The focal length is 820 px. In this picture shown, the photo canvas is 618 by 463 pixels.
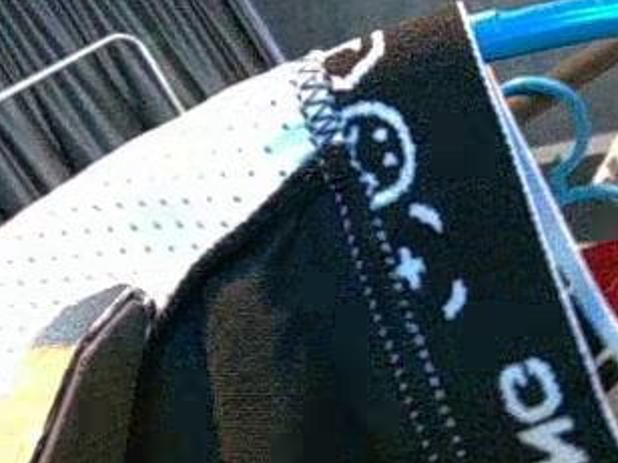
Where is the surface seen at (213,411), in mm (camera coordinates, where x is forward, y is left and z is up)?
(107, 12, -23)

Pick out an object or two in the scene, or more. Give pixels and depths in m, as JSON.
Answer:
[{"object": "lettered waistband", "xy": [486, 391], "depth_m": 0.109}]

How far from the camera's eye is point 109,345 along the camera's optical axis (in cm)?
9.7

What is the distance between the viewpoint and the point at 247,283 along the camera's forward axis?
0.359 ft

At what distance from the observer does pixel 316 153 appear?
108 mm

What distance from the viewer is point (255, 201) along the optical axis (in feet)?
0.380

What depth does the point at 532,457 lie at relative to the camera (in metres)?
0.107

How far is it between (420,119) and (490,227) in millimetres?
17

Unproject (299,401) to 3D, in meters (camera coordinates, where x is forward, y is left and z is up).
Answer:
(0.109, 0.001, -0.022)

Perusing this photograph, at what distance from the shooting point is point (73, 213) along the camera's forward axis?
0.411ft

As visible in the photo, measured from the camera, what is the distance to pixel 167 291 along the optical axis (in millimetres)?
118

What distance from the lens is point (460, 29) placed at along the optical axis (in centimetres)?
10.5

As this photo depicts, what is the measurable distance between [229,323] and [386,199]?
26 mm

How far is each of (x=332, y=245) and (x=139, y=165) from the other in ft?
0.112
